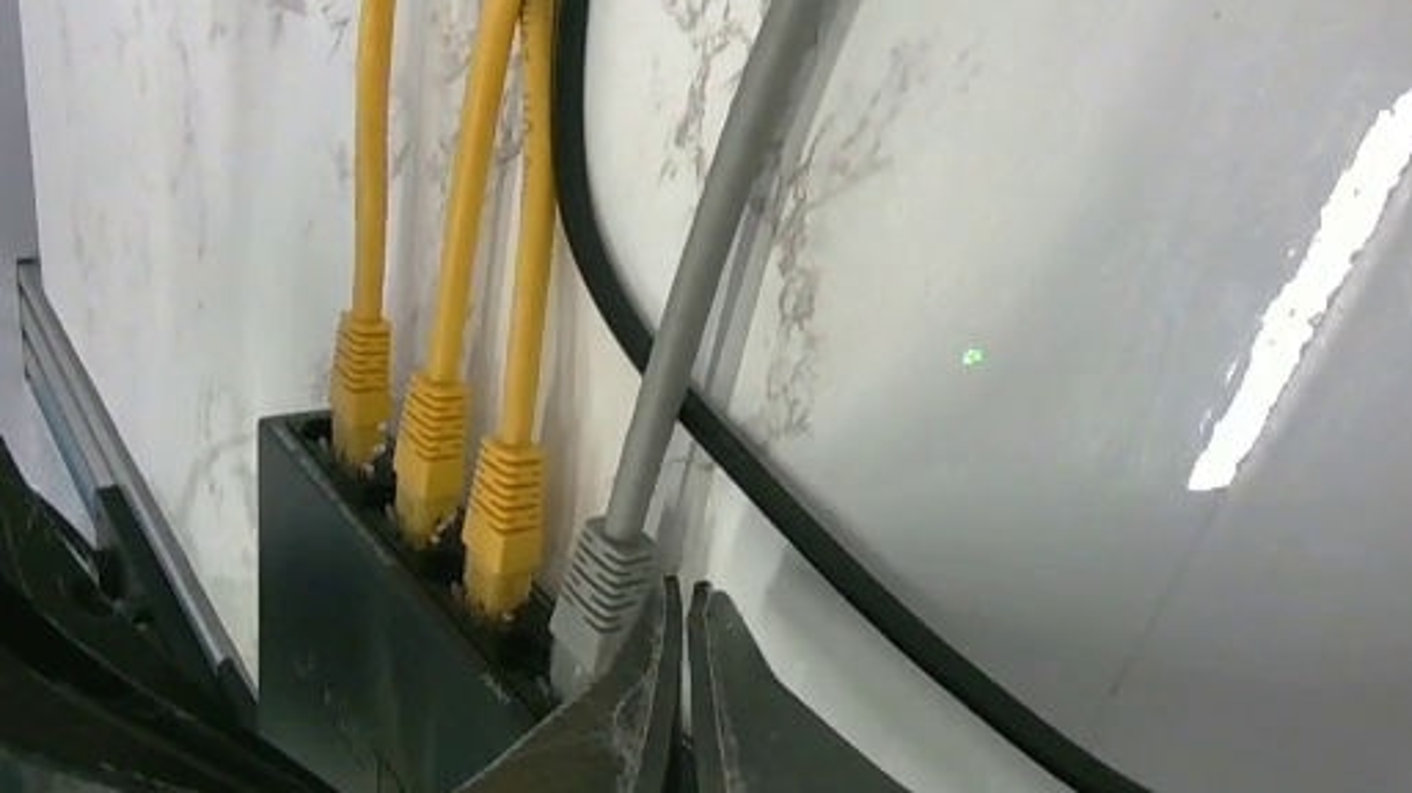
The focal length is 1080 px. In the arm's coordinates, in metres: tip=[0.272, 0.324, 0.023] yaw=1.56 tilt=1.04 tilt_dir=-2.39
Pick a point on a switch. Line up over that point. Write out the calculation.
Switch: pixel (350, 601)
Spot straight below the gripper: (762, 594)
Gap right in the image ≈ -0.104 m
Gap up in the image ≈ -0.022 m
Image right, in the arm's axes = (cos(yaw), sin(yaw)) = (cos(1.56), sin(1.56)) = (0.011, 1.000)
Image up, in the arm's axes = (-sin(yaw), cos(yaw)) = (-1.000, 0.011)
Move = gap right × image right + gap up × image up = -0.104 × (0.011, 1.000) + (-0.022) × (-1.000, 0.011) = (0.021, -0.104) m
Target = tip + move = (0.272, 0.324) + (0.021, -0.104) = (0.293, 0.220) m
Length of the move = √(0.021² + (-0.104)²) = 0.106 m
Lined up before the move (within 0.02 m)? 0.106 ≥ 0.02, so no
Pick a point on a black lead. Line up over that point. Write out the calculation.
Black lead: pixel (926, 653)
Spot straight below the gripper: (762, 594)
Gap right in the image ≈ 0.033 m
Gap up in the image ≈ 0.001 m
Image right, in the arm's axes = (cos(yaw), sin(yaw)) = (cos(1.56), sin(1.56)) = (0.011, 1.000)
Image up, in the arm's axes = (-sin(yaw), cos(yaw)) = (-1.000, 0.011)
Move = gap right × image right + gap up × image up = 0.033 × (0.011, 1.000) + 0.001 × (-1.000, 0.011) = (-0.001, 0.033) m
Target = tip + move = (0.272, 0.324) + (-0.001, 0.033) = (0.271, 0.357) m
Length of the move = √((-0.001)² + 0.033²) = 0.033 m
Lined up before the move (within 0.02 m)? 0.033 ≥ 0.02, so no
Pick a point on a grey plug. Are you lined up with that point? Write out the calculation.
Grey plug: pixel (604, 587)
Spot straight below the gripper: (762, 594)
Gap right in the image ≈ -0.023 m
Gap up in the image ≈ -0.002 m
Image right, in the arm's axes = (cos(yaw), sin(yaw)) = (cos(1.56), sin(1.56)) = (0.011, 1.000)
Image up, in the arm's axes = (-sin(yaw), cos(yaw)) = (-1.000, 0.011)
Move = gap right × image right + gap up × image up = -0.023 × (0.011, 1.000) + (-0.002) × (-1.000, 0.011) = (0.002, -0.023) m
Target = tip + move = (0.272, 0.324) + (0.002, -0.023) = (0.274, 0.301) m
Length of the move = √(0.002² + (-0.023)²) = 0.023 m
Lined up (within 0.02 m)? 0.023 ≥ 0.02, so no
